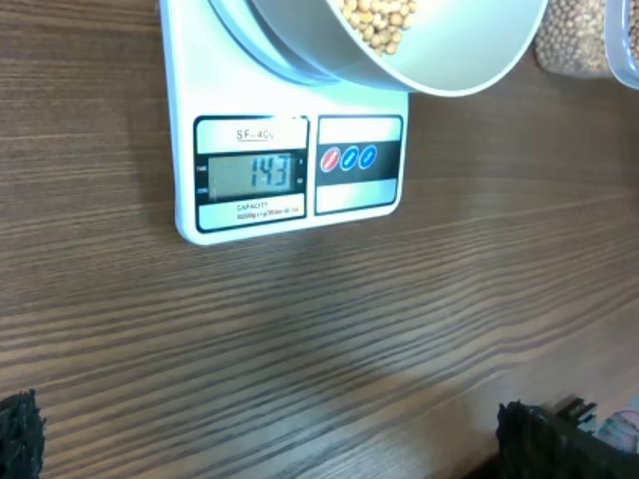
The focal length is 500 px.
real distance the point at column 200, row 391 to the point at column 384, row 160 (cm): 17.2
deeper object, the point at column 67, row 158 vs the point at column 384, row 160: point at column 384, row 160
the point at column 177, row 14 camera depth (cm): 21.0
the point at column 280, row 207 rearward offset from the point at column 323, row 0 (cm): 10.1
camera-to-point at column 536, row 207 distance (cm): 45.8
